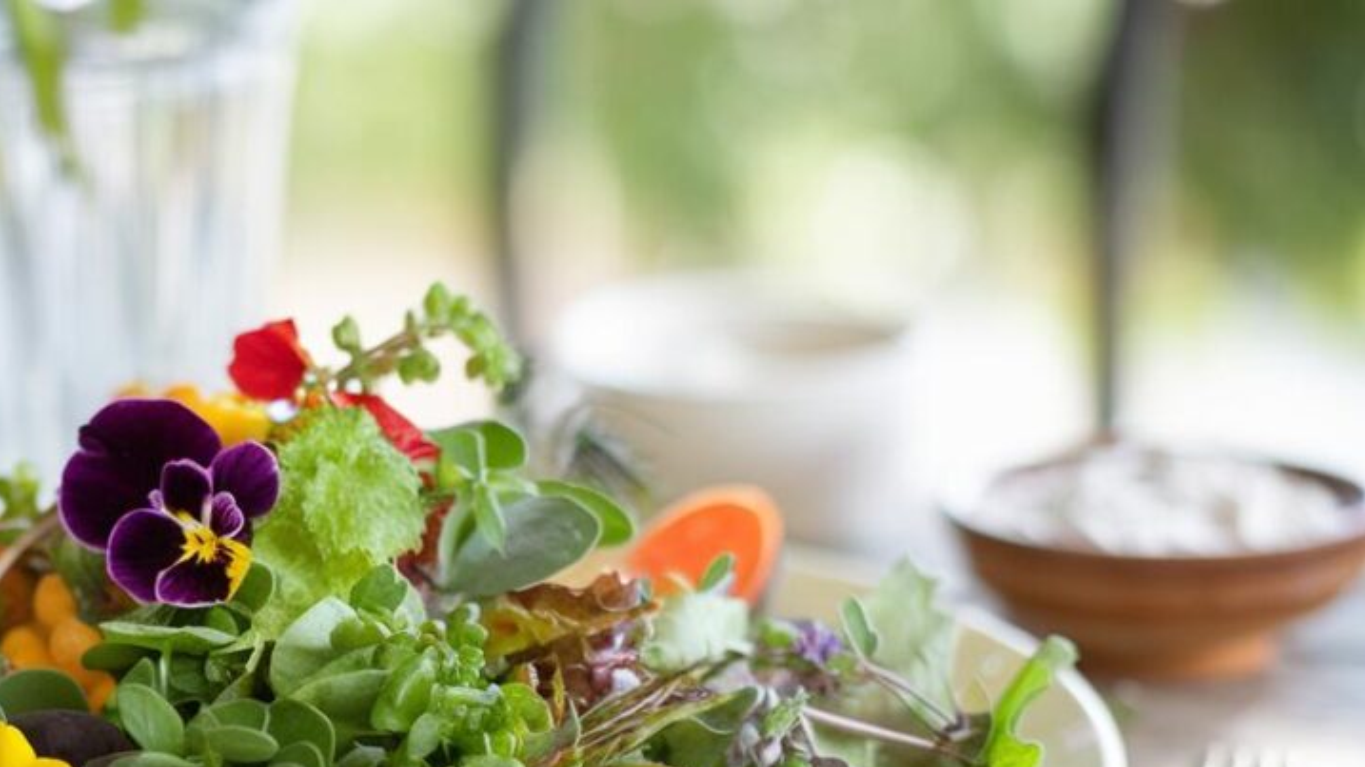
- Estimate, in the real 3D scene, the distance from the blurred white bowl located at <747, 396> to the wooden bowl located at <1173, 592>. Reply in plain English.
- Taking depth into account, the blurred white bowl located at <747, 396> and the wooden bowl located at <1173, 592> are 12.2 cm apart.
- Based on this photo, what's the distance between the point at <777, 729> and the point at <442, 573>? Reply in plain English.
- The estimated distance from the point at <442, 573> to the point at <777, 729> is 6.7 cm.
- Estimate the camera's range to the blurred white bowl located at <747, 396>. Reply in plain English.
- By my estimate, the blurred white bowl located at <747, 396> is 79.4 cm from the camera.
